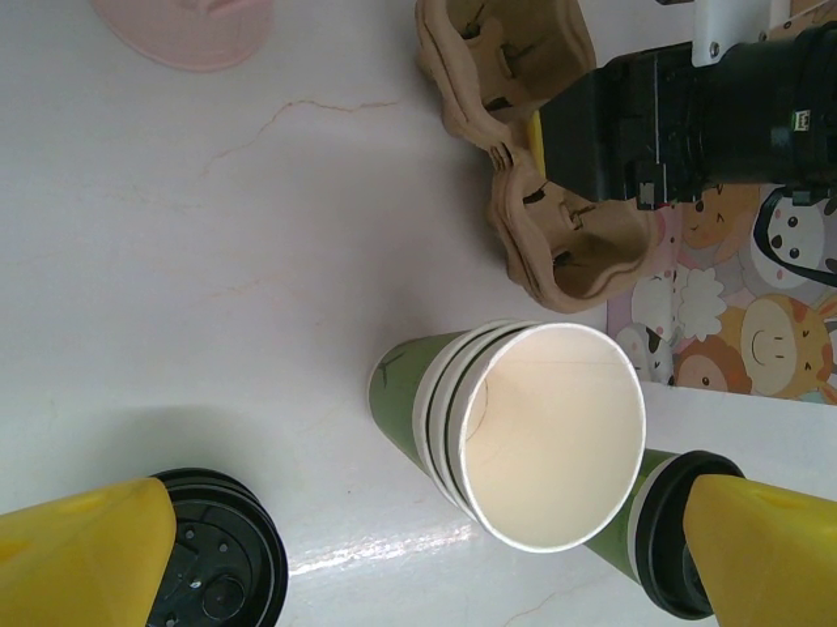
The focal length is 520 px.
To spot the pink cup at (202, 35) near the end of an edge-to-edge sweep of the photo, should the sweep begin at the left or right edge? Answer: right
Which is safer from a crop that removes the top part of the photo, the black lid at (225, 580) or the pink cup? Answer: the black lid
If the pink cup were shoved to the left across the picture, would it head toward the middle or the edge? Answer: the edge
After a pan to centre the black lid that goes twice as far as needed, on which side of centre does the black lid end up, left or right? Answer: right
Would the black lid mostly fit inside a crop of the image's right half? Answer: no
